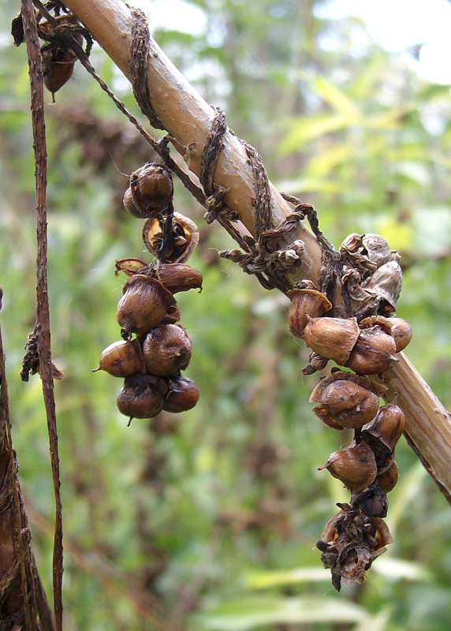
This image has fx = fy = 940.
Query: Range to point (141, 311) in mm?
Result: 106
Query: Tell me the distance from the viewpoint to the split open seed capsule located at (149, 190). Use mm.
Result: 105
Query: What distance separates the dark brown capsule located at (143, 305) from the brown seed pod located at (346, 402) in mm?
Result: 25
Query: Range to the brown seed pod located at (346, 402) in mm?
Result: 99
Query: Checking: how far is the dark brown capsule located at (143, 305) from my camera right now in mm?
Result: 106
Query: The seed pod cluster on branch located at (357, 395) is how far from the camera in mm?
Result: 100
